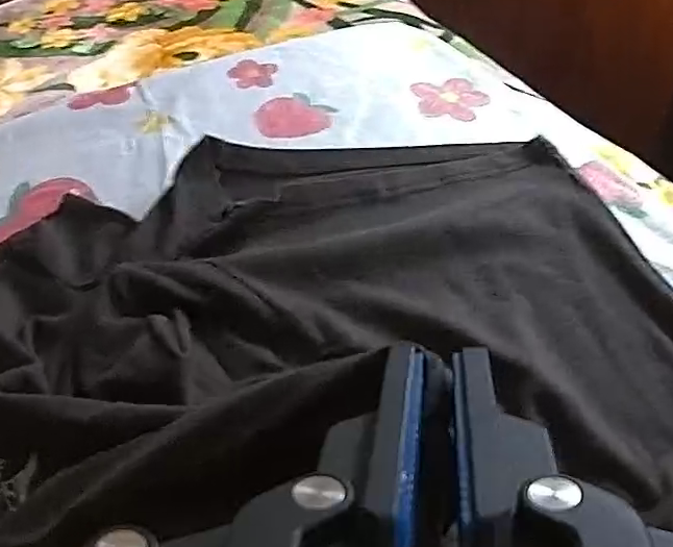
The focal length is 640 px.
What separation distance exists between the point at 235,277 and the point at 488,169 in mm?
162

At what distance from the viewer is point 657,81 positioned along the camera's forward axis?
1250mm

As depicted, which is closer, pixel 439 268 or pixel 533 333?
pixel 533 333

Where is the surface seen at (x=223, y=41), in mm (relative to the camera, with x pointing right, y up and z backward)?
(-209, 400, -1062)

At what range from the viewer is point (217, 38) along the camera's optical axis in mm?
1068

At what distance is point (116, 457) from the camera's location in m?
0.212

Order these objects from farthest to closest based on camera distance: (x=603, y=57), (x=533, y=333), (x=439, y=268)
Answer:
(x=603, y=57), (x=439, y=268), (x=533, y=333)

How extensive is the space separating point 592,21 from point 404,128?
3.936ft

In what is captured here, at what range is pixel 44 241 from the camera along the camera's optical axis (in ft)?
0.982

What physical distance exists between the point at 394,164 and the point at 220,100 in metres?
0.132

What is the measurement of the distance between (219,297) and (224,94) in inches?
7.60

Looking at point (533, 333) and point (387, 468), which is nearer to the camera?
point (387, 468)

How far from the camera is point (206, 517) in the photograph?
211mm

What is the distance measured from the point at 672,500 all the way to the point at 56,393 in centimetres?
24.4

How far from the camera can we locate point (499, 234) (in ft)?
1.040

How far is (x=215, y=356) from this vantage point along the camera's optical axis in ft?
0.865

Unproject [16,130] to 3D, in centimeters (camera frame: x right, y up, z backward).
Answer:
(-22.0, 8.8, -38.7)

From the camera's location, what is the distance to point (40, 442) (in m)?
0.224

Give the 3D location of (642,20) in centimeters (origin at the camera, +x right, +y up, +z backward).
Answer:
(66.3, 55.3, -120.8)

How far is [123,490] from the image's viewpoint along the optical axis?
0.207m

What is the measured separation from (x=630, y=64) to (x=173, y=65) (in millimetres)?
998

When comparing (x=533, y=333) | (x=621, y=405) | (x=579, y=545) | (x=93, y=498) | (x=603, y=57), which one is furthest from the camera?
(x=603, y=57)

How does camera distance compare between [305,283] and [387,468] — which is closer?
[387,468]
